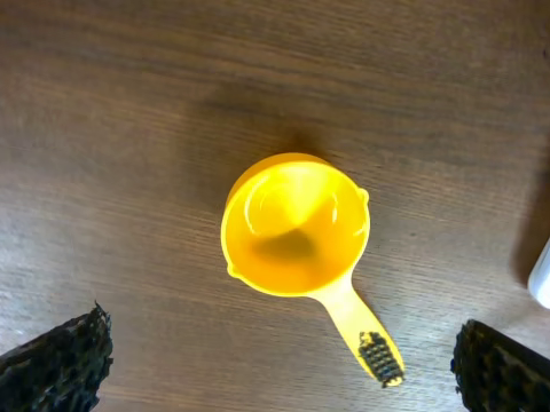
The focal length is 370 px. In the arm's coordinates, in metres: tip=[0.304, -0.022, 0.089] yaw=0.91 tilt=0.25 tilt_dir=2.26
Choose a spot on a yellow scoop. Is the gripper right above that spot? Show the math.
Yellow scoop: at (295, 230)
Spot straight below the gripper: (276, 231)
Offset right in the picture ≈ 0.009 m
Offset up in the picture ≈ 0.000 m
Picture right, in the arm's axes = (cos(yaw), sin(yaw)) = (cos(0.91), sin(0.91)) = (0.614, 0.790)
Picture up, in the arm's axes = (-sin(yaw), cos(yaw)) = (-0.790, 0.614)
Move = offset right × picture right + offset up × picture up = 0.009 × (0.614, 0.790) + 0.000 × (-0.790, 0.614) = (0.006, 0.007) m
Goal = tip + move = (0.304, -0.022) + (0.006, 0.007) = (0.310, -0.015) m
Distance to move = √(0.006² + 0.007²) = 0.009 m
Lined up (within 0.02 m)? 0.009 < 0.02, so yes
